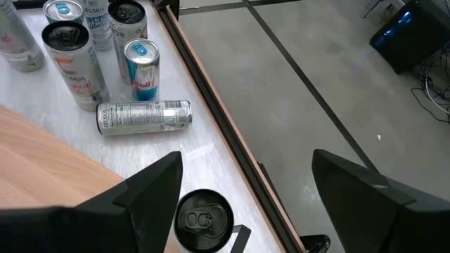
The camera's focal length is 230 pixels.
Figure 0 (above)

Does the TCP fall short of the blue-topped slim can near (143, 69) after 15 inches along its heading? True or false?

false

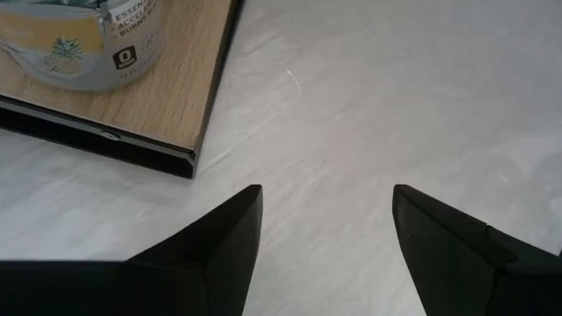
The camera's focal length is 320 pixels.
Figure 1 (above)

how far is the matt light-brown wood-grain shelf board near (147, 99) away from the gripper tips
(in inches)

roughly 3.4 inches

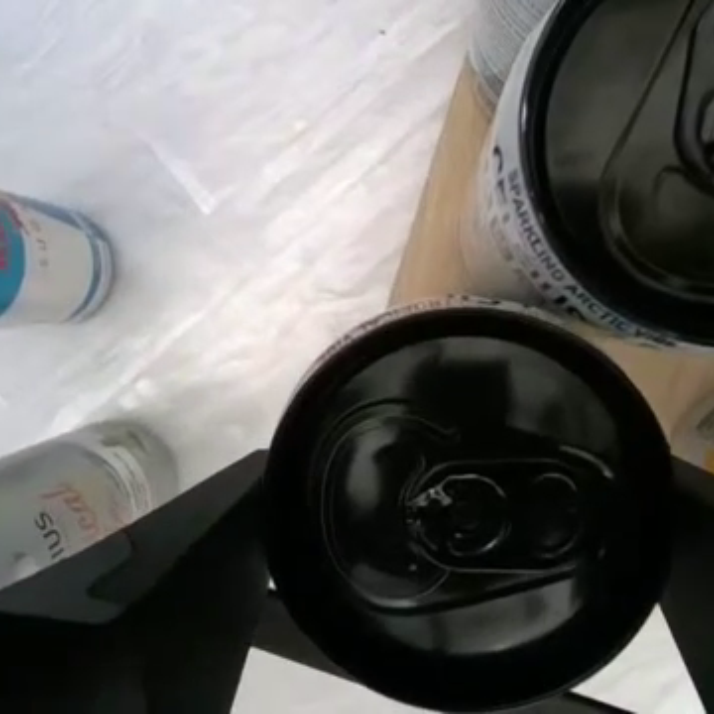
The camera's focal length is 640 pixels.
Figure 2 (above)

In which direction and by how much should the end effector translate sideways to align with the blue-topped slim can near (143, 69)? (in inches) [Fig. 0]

left: 5.3 inches

